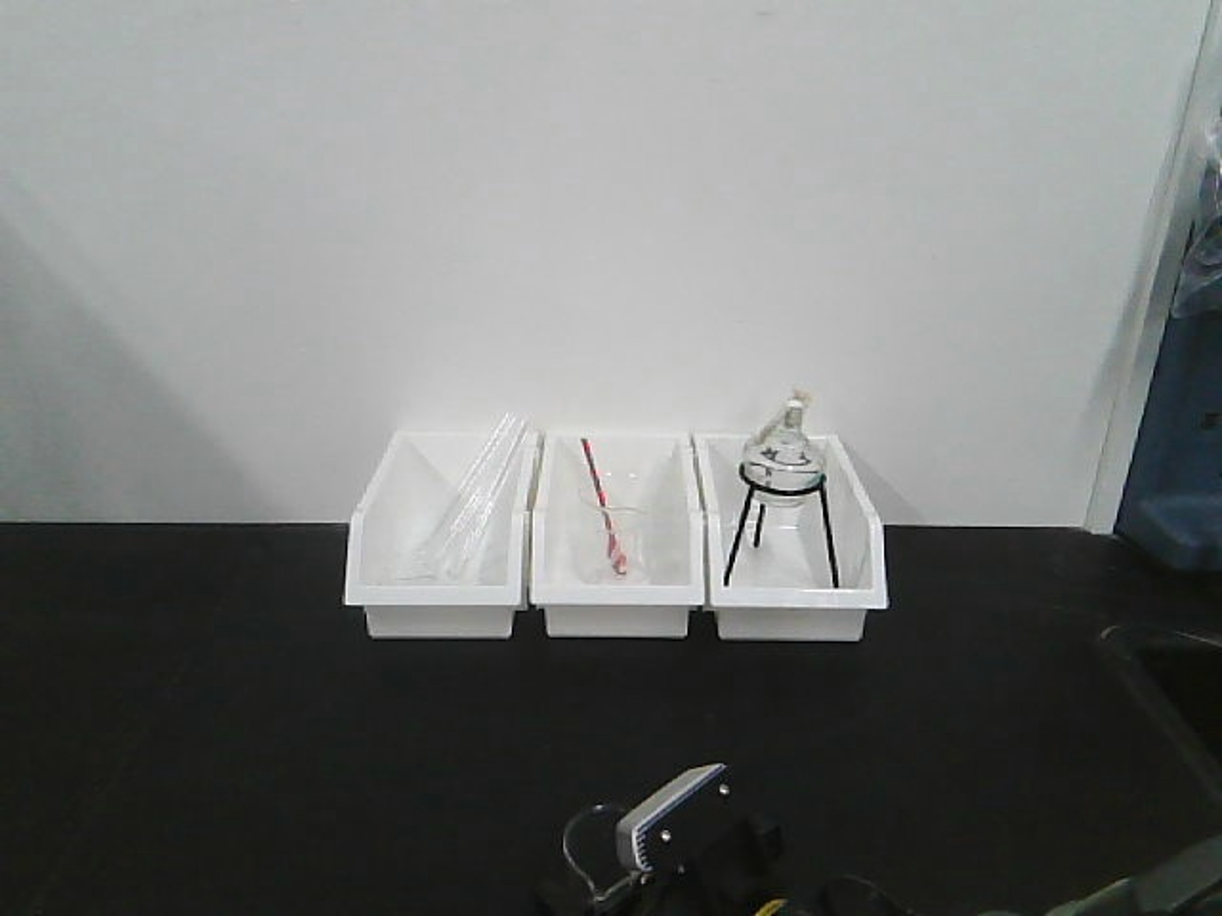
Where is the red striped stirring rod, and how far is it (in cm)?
(619, 560), 95.9 cm
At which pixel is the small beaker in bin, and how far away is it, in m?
(596, 563), 0.967 m
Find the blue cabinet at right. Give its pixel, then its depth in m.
(1171, 502), 0.998 m
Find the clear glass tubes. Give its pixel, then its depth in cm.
(480, 502), 99.6 cm
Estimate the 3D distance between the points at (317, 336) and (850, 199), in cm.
55.1
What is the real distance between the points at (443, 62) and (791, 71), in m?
0.320
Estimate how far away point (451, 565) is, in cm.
96.0
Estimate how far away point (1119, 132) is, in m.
0.882
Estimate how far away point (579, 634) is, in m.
0.860
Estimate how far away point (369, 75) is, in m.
0.870
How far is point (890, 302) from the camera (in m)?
0.947
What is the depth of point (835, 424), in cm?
99.9
